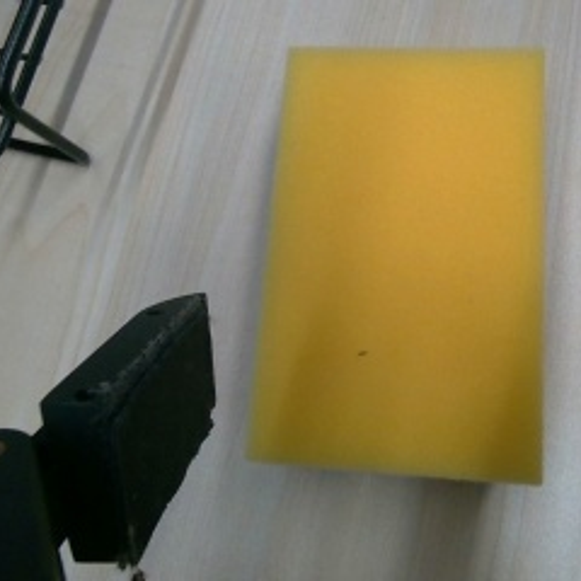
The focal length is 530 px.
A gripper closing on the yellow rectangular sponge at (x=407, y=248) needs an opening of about 3in.
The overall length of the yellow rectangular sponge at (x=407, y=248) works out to 4in.
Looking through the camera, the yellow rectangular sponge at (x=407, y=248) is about 5in away.
